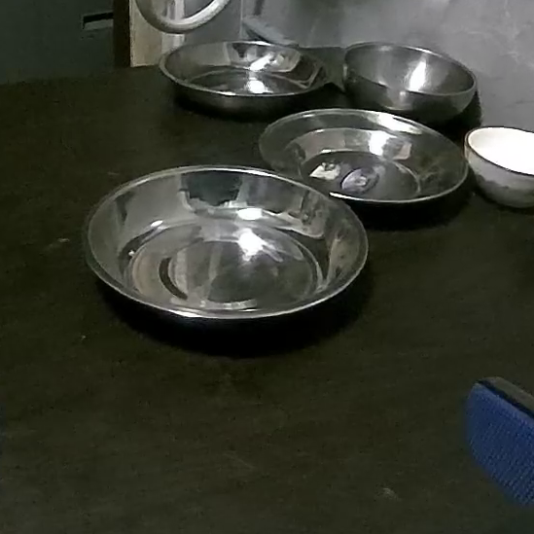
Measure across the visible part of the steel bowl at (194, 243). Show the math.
Physical size ≈ 16.3 cm
Opposite edges: (85, 245), (367, 245)
Size in pixels = 367 − 85 = 282 px
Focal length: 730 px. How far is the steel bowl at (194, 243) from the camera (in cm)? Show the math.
Distance = focal length × physical size / size in pixels = 730 × 16.3 / 282 = 42.2 cm
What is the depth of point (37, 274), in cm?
43.0
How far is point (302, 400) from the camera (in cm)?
34.8
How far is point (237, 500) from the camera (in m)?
0.292
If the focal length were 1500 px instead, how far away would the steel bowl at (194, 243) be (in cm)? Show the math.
Distance = focal length × physical size / size in pixels = 1500 × 16.3 / 282 = 86.7 cm
